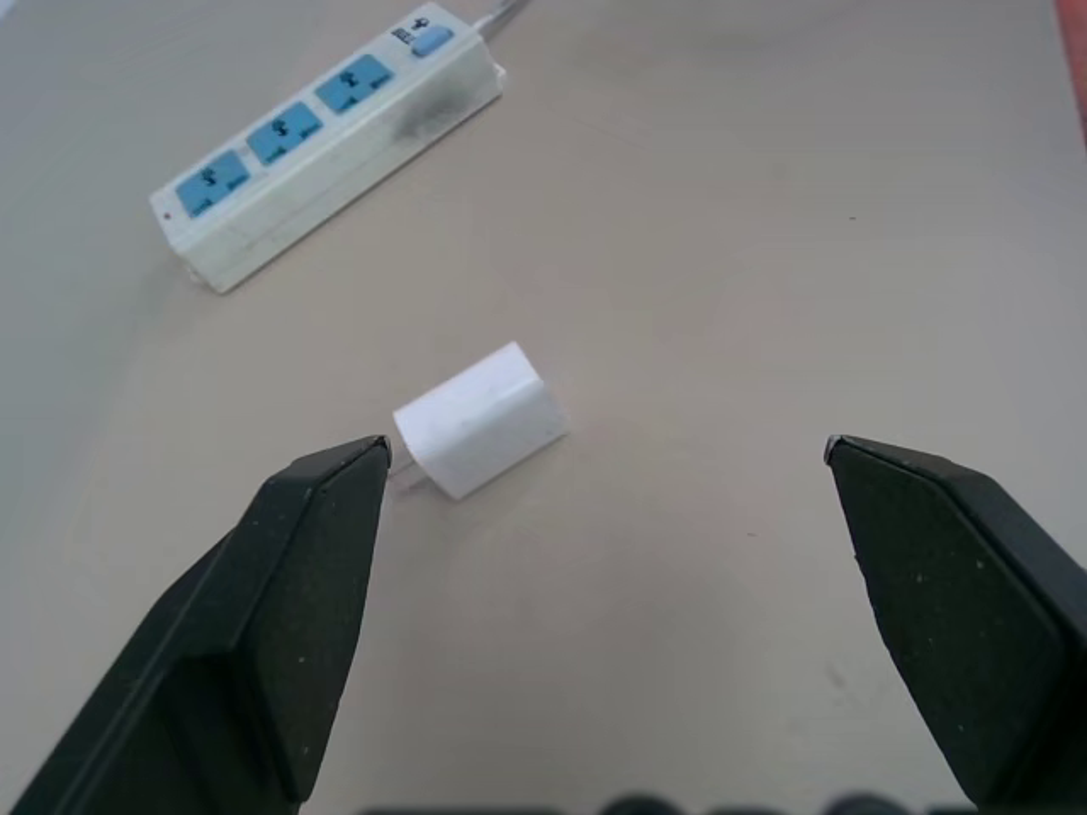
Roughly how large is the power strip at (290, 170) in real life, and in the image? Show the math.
True size ≈ 15.9 cm
Endpoints: (177, 252), (480, 35)
Size in the image = √((480 - 177)² + (252 - 35)²) = 373 px
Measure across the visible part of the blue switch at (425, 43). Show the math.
True size ≈ 1.9 cm
Endpoints: (413, 53), (447, 27)
Size in the image = √((447 - 413)² + (53 - 27)²) = 43 px
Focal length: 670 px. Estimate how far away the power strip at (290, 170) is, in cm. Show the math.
Depth = focal length · true size / size in the image = 670 · 15.9 / 373 = 28.6 cm
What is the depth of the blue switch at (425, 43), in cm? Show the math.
Depth = focal length · true size / size in the image = 670 · 1.9 / 43 = 29.6 cm
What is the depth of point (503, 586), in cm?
19.6
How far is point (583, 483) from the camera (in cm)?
20.5
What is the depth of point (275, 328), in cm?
27.1
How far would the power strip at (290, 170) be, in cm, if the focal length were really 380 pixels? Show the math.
Depth = focal length · true size / size in the image = 380 · 15.9 / 373 = 16.2 cm
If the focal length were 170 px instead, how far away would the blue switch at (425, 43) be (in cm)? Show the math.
Depth = focal length · true size / size in the image = 170 · 1.9 / 43 = 7.5 cm
